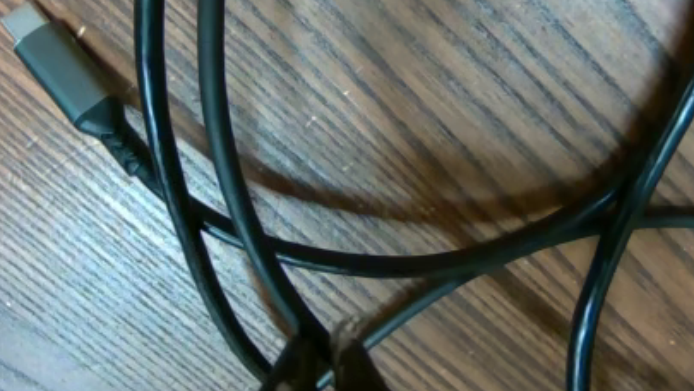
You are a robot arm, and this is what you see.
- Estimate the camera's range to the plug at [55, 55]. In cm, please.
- around 11.3 cm
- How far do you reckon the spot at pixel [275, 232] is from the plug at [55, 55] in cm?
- around 6.1 cm
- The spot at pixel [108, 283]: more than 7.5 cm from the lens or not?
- yes
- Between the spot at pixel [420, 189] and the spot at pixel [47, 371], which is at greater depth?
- the spot at pixel [47, 371]
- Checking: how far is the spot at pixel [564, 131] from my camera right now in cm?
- around 11.5 cm
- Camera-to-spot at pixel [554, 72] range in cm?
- around 11.1 cm
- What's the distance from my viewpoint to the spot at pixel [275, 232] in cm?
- around 13.2 cm
